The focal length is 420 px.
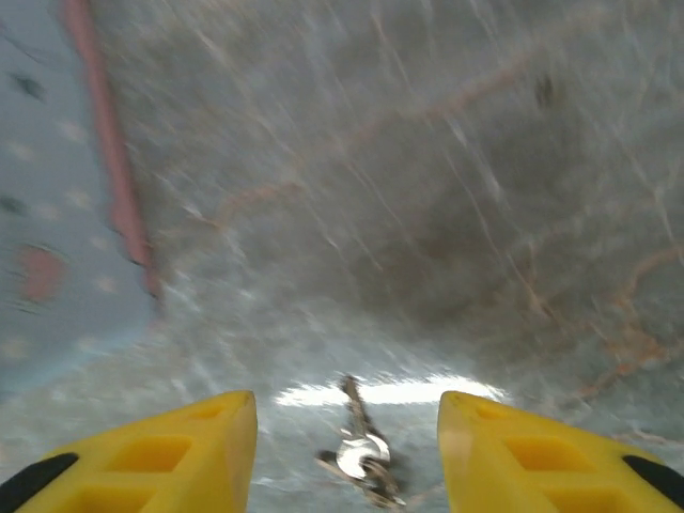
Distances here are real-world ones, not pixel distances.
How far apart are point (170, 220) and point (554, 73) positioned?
116 mm

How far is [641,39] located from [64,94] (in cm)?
14.7

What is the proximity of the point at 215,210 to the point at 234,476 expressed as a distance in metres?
0.078

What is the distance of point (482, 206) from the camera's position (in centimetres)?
10.2

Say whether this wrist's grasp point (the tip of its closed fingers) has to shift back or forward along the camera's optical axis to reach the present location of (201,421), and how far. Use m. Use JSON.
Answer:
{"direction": "back", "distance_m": 0.018}

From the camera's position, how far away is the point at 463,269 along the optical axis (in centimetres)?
10.7

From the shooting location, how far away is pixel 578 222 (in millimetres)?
95

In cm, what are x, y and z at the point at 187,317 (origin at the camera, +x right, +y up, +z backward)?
(-5.4, -2.2, -14.2)

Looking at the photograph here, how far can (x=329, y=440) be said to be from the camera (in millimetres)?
131

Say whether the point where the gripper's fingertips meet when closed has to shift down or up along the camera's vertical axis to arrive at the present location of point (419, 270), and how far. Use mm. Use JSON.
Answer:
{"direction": "up", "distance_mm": 30}

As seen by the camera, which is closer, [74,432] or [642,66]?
[642,66]

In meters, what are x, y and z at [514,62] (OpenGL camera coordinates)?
(0.038, 0.043, -0.094)

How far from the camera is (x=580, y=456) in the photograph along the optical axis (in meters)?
0.064

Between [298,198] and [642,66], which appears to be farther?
[298,198]

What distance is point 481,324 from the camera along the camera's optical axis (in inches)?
4.24

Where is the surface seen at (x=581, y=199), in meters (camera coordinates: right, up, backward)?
(0.054, 0.012, -0.094)

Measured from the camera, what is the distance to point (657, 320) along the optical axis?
0.094 m

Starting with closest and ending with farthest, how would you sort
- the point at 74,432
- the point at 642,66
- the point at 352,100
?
the point at 642,66 → the point at 352,100 → the point at 74,432

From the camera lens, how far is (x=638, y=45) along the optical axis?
8.5cm

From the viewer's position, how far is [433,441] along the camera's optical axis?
0.389 ft

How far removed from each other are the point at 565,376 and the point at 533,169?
0.169 ft

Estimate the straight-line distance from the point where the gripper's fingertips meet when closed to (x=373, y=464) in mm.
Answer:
45

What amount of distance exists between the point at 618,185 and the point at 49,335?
143 mm

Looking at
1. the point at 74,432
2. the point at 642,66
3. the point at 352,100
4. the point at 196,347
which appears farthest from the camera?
the point at 74,432

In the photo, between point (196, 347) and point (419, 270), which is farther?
point (196, 347)

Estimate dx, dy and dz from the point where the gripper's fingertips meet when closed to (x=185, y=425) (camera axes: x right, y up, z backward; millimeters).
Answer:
(-29, 5, 20)

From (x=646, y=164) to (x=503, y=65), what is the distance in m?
0.037
